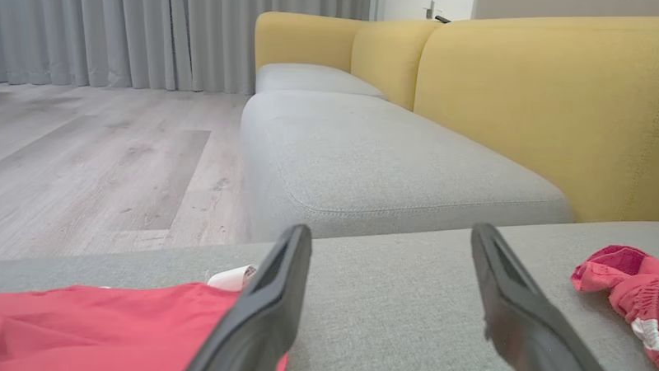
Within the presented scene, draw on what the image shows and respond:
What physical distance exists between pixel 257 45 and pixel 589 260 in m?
2.793

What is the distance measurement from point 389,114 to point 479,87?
10.98 inches

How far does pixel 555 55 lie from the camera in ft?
2.783

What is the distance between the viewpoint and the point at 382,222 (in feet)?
1.991

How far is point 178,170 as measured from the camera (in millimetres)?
1704

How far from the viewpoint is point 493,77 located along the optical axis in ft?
3.560

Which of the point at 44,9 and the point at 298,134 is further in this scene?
the point at 44,9

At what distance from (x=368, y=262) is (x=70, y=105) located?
286.6cm

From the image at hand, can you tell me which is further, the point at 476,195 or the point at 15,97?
the point at 15,97

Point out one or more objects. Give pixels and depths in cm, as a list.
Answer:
- yellow backrest [585,113]: 74.9 cm

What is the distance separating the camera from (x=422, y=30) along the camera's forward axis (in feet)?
5.449

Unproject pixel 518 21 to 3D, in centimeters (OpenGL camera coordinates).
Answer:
(52.7, 46.1, -107.9)

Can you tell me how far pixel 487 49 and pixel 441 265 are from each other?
3.164ft

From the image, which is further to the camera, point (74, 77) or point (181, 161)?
point (74, 77)

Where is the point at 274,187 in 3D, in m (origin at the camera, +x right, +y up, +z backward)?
(-0.094, -0.004, -0.730)

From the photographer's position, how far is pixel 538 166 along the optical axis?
0.880 meters

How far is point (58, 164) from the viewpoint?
5.561 ft

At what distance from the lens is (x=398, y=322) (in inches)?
11.23
